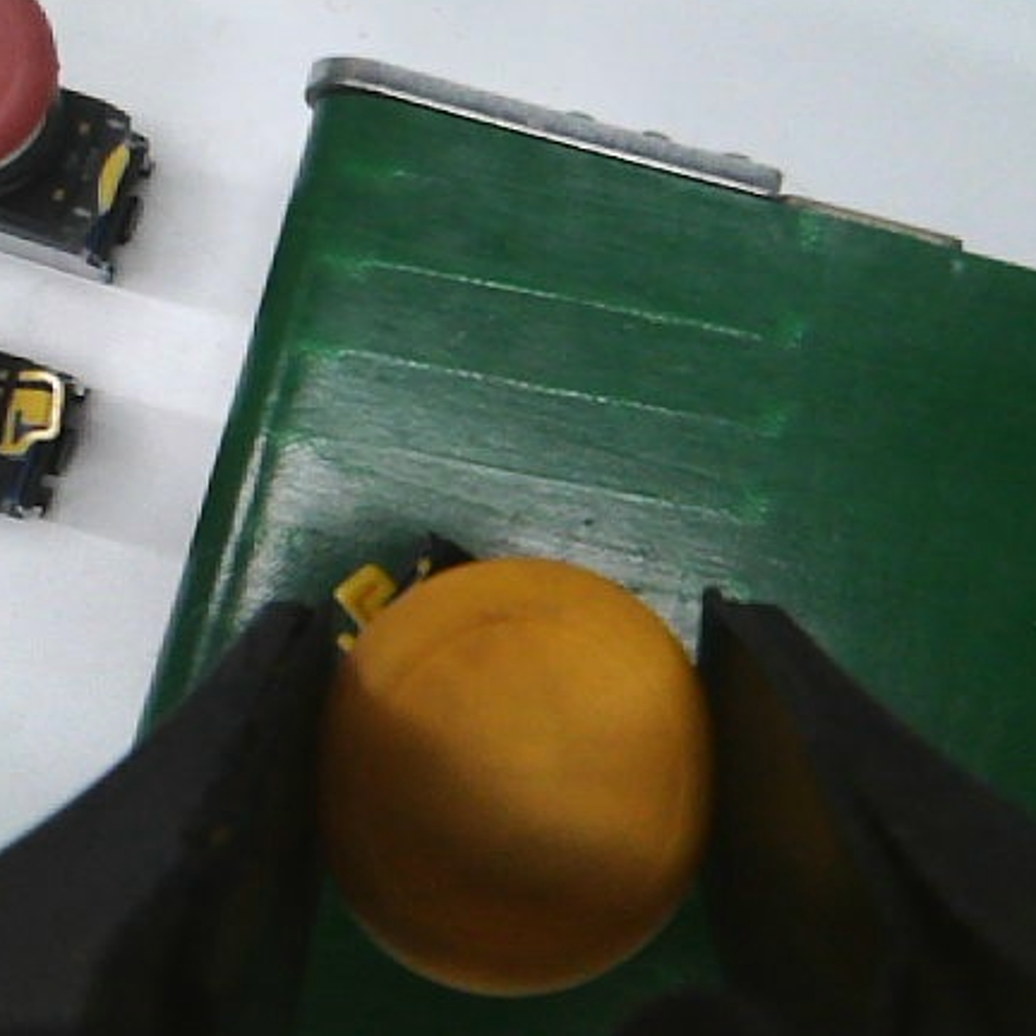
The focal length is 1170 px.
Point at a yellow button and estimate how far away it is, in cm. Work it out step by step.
Pixel: (516, 730)
Endpoints: (515, 559), (515, 994)
Size in the image = 994 − 559 = 435 px
Real size ≈ 3.9 cm
Depth = focal length × real size ÷ size in the image = 1170 × 3.9 ÷ 435 = 10.5 cm
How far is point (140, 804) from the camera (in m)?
0.08
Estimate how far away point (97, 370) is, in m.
0.25
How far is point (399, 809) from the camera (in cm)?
10.7
